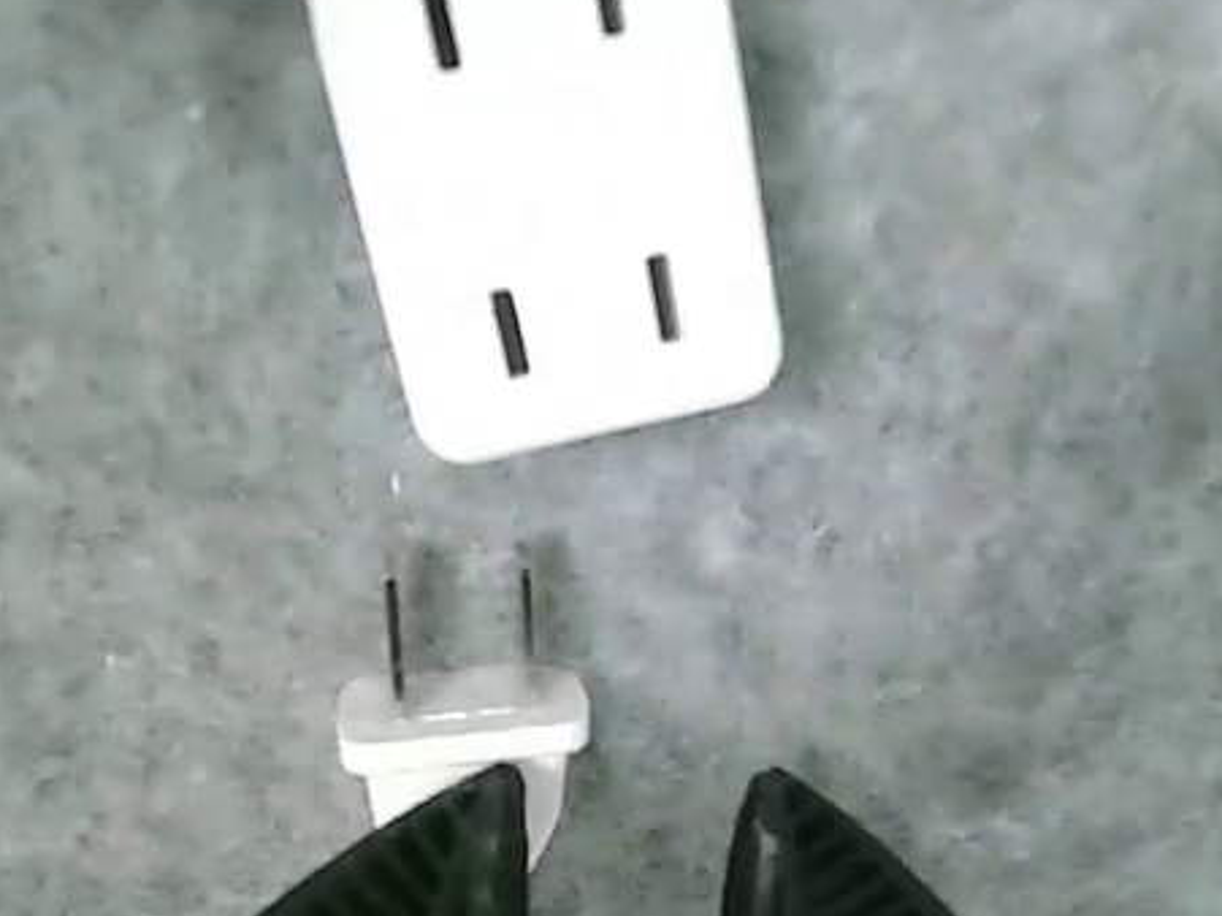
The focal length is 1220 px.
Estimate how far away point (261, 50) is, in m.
0.103
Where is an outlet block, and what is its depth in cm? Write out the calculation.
Location: (545, 191)
Edge pixels: (358, 218), (754, 155)
Size in pixels = sqrt((754 - 358)**2 + (218 - 155)**2) = 401 px
Physical size ~ 3.1 cm
Depth = focal length * physical size / size in pixels = 1220 * 3.1 / 401 = 9.4 cm
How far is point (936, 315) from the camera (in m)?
0.117
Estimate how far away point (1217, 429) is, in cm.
12.4
